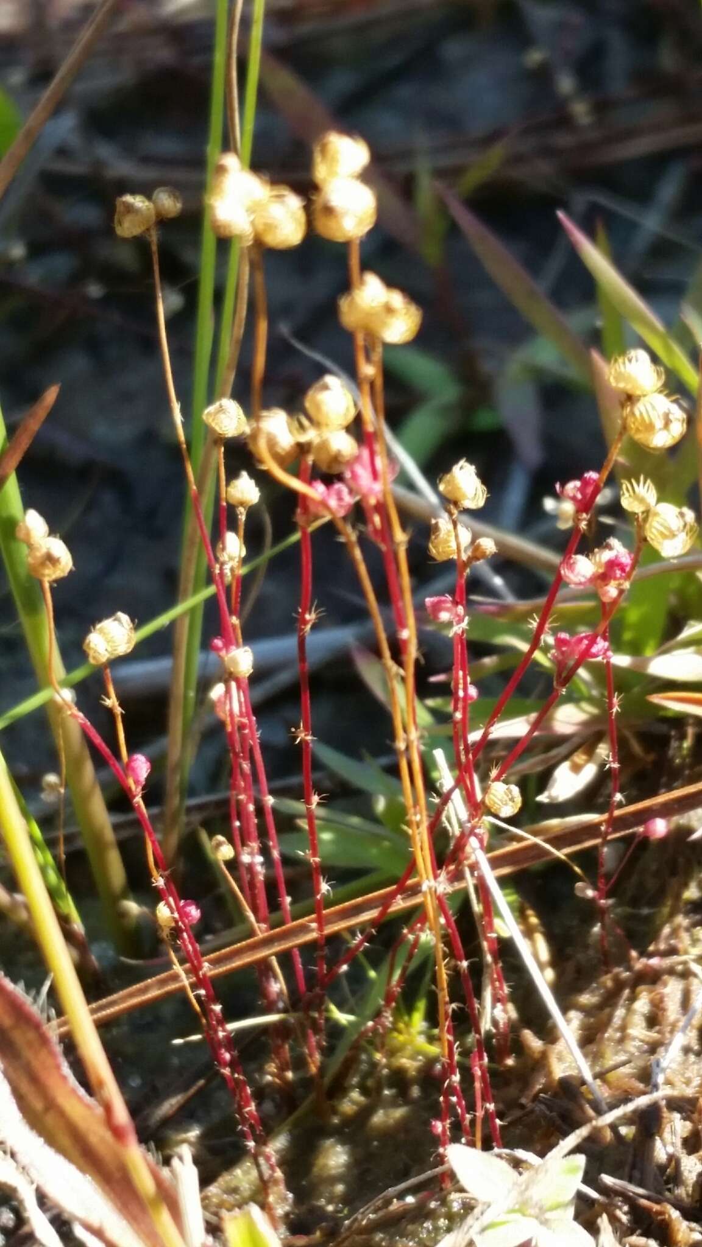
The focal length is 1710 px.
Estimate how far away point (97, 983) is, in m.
0.13
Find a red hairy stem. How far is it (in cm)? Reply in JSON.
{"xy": [308, 752], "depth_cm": 10.2}
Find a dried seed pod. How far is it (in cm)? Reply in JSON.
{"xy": [235, 198], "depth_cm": 8.0}
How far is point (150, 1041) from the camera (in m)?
0.13
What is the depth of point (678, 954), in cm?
12.3
